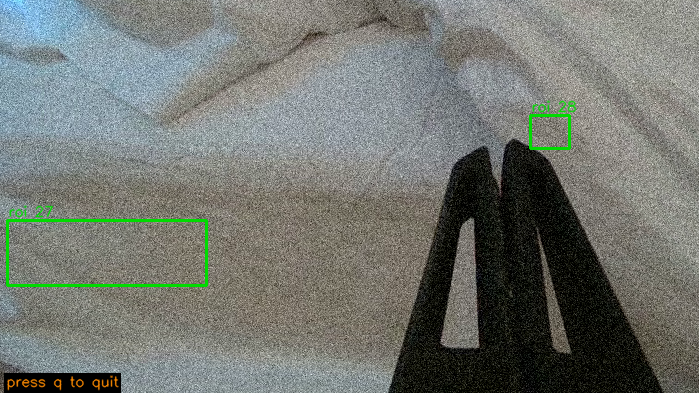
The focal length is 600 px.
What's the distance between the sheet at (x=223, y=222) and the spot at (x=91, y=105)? Roughly 5 inches.
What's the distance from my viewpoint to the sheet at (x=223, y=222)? Depth: 18 inches.
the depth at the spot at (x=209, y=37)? 18 inches from the camera.
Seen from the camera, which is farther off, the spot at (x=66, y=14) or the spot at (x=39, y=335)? The farther one is the spot at (x=39, y=335).
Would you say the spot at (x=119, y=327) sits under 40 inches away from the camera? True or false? True
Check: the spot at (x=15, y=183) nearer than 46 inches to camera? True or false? True
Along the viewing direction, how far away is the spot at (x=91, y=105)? Depth: 19 inches.
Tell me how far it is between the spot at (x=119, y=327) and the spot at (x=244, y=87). roughly 10 inches
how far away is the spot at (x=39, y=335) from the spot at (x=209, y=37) About 13 inches, straight-line.
